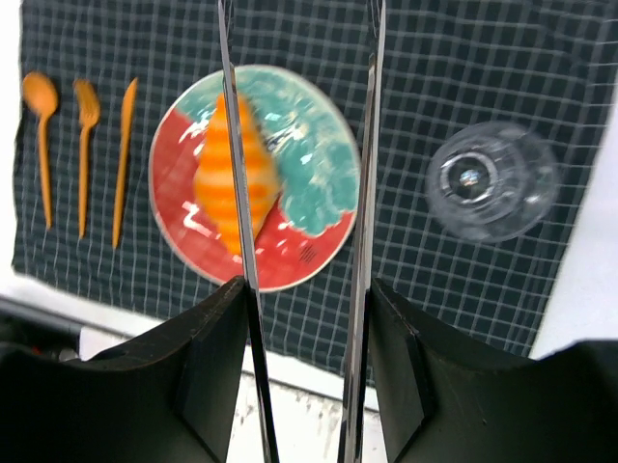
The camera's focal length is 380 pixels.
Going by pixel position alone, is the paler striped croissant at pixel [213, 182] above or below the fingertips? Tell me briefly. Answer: In the camera image, the paler striped croissant at pixel [213, 182] is above the fingertips.
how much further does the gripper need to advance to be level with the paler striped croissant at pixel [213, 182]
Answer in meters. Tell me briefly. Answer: 0.175 m forward.
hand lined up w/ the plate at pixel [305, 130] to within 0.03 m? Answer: nope
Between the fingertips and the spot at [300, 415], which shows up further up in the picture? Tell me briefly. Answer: In the picture, the fingertips appear further up.
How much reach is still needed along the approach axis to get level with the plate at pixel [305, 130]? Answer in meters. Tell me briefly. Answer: Something like 0.224 m.
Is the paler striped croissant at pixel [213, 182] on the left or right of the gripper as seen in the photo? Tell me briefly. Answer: Should be left.
